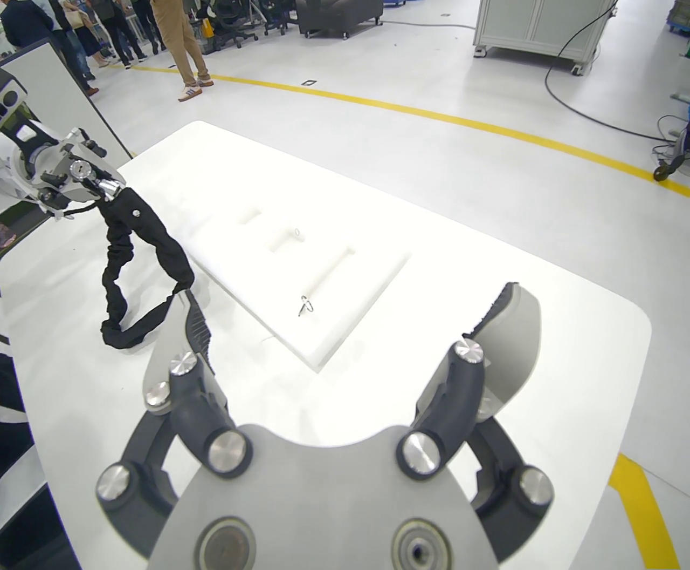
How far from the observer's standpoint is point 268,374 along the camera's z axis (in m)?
0.302

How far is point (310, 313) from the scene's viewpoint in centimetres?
29.6

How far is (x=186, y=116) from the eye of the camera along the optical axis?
7.843ft

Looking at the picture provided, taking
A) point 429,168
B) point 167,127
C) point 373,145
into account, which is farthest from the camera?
point 167,127

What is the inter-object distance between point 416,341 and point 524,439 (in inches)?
5.21

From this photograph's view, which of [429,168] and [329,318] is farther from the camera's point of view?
[429,168]

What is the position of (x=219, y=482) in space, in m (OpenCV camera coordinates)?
(-0.024, 0.044, 0.053)

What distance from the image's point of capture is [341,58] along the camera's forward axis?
2683 millimetres

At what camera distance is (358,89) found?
7.054 ft

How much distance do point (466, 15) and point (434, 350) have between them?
4.785 metres

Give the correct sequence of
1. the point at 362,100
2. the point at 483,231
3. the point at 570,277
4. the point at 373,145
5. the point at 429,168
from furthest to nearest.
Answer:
1. the point at 362,100
2. the point at 373,145
3. the point at 429,168
4. the point at 483,231
5. the point at 570,277

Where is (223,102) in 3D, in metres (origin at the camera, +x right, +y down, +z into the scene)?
(-1.060, -1.662, 2.434)

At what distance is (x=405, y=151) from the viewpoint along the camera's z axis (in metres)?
1.554

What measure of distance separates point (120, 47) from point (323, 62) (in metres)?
3.857

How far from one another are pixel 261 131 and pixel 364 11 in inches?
101.55

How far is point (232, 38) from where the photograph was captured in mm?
4045

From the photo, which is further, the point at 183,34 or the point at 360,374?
the point at 183,34

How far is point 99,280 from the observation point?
1.419 feet

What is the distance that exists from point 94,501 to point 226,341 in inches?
8.38

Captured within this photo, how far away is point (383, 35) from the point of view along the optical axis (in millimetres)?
2967

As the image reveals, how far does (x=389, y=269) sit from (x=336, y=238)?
8.7 centimetres

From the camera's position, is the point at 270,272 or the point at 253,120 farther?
the point at 253,120

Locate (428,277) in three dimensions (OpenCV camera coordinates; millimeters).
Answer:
(123, 3, 336)
